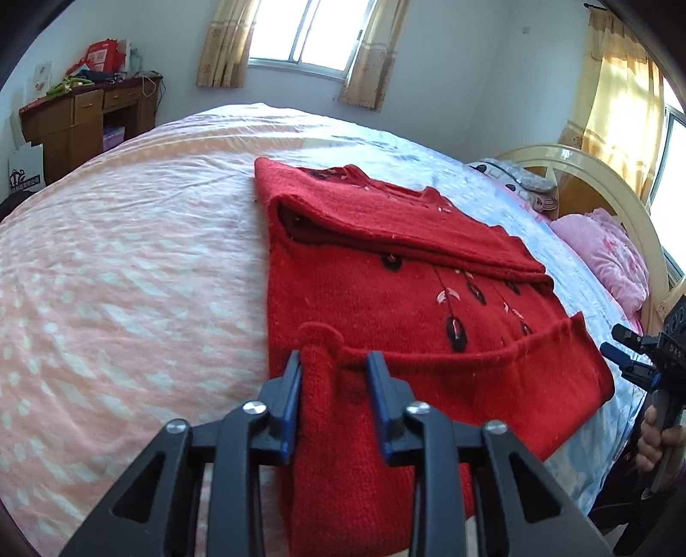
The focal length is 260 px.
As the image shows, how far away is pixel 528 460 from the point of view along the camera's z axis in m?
0.05

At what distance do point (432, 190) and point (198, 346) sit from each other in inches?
16.49

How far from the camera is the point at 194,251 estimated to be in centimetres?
15.4

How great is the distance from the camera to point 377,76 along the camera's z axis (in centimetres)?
152.0

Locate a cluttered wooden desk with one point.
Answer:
(82, 115)

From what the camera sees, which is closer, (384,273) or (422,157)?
(384,273)

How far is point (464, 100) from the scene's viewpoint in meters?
1.75

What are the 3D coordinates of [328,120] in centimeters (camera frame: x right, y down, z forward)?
(-3.1, -74.6, 96.4)

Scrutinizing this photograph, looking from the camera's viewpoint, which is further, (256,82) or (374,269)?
(256,82)

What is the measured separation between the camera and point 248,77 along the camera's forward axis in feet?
4.83

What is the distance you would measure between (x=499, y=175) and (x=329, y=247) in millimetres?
1657

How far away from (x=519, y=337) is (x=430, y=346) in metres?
0.10

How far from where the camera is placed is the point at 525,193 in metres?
1.13

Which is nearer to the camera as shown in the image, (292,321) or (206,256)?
(292,321)

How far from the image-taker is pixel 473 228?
310 millimetres

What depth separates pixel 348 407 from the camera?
0.11m

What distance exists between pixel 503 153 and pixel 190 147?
2.20 m

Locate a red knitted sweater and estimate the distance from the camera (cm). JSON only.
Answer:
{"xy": [386, 265], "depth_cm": 19.4}

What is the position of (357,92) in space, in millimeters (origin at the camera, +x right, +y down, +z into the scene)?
(178, -1576, 1622)

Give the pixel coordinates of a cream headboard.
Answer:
(600, 171)
